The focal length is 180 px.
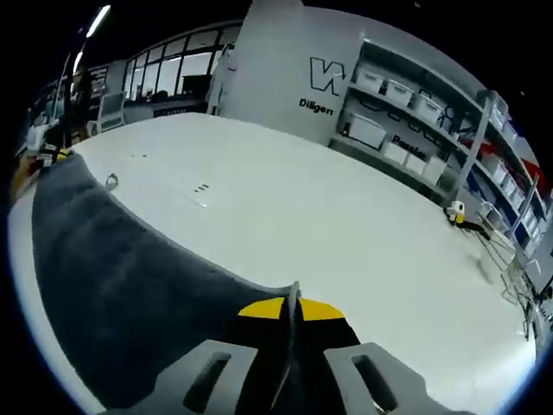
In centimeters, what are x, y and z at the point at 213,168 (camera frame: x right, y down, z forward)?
(-13.7, -8.9, 32.0)

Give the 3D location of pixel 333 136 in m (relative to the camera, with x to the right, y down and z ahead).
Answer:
(0.483, -0.793, 1.677)

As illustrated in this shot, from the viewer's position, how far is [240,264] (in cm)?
17.1

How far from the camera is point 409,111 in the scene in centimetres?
122.5

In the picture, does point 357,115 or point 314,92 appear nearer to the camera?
point 357,115

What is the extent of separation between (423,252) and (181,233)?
1.311 feet

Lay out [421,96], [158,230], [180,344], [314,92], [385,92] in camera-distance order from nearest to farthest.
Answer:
[180,344]
[158,230]
[421,96]
[385,92]
[314,92]

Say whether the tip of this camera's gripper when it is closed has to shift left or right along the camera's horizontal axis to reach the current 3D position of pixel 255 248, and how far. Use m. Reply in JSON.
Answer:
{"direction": "left", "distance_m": 0.044}

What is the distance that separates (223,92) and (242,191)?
2.595m

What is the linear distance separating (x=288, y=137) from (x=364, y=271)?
0.610 m

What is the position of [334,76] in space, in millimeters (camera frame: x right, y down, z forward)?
(621, -1760, 1773)

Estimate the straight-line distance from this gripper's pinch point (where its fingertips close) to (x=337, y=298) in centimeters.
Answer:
6.3

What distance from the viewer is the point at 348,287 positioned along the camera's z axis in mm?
181

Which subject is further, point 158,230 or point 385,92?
point 385,92

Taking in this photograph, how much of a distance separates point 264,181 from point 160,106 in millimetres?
2189

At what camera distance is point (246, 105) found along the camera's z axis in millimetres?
2219

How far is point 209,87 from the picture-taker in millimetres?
1836

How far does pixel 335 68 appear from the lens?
1.714 meters

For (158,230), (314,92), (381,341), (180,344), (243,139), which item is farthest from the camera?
(314,92)

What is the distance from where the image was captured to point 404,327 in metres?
0.145

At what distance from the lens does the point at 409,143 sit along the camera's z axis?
1.836 meters

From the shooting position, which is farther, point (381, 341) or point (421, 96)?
point (421, 96)

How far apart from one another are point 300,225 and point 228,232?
0.316ft

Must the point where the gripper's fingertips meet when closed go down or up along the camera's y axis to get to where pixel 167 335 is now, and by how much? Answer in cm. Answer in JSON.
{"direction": "down", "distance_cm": 2.9}

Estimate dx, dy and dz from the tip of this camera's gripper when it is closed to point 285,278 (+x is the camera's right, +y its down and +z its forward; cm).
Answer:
(-1.2, 0.7, 4.4)

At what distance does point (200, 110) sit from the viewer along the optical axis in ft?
6.649

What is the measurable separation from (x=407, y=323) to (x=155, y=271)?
0.877 ft
